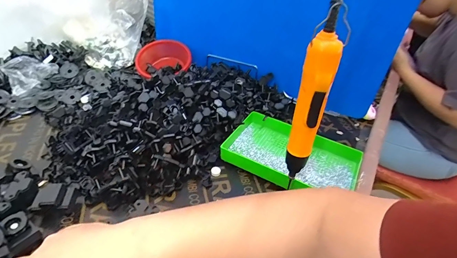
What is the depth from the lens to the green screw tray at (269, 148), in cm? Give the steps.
Edge pixels: (229, 135), (356, 183)
Physical size across the view ≈ 26.9 cm
Size in the image = √((356 - 229)² + (183 - 135)²) = 136 px
Focal length ≈ 280 px
Distance = focal length × physical size / size in the image = 280 × 26.9 / 136 = 55.4 cm
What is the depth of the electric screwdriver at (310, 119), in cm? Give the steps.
Edge pixels: (335, 33), (288, 188)
Physical size across the view ≈ 19.8 cm
Size in the image = √((335 - 288)² + (188 - 33)²) = 162 px
Distance = focal length × physical size / size in the image = 280 × 19.8 / 162 = 34.2 cm
